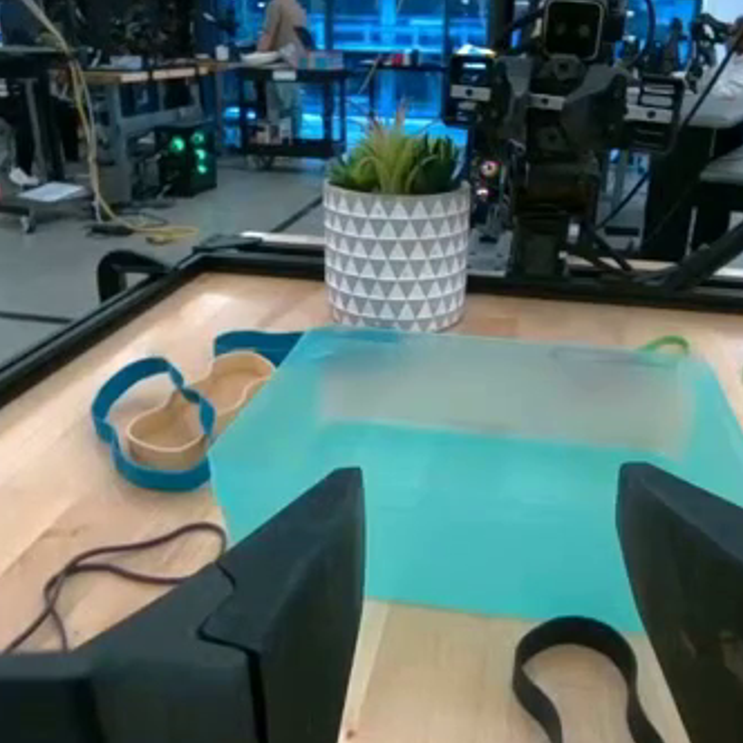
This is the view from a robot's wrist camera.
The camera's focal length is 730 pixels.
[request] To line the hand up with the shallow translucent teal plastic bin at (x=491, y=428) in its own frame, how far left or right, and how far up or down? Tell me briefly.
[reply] Go 0.04 m to the right and 0.15 m down.
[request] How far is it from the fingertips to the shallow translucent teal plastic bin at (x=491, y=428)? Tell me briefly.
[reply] Something like 0.38 m.
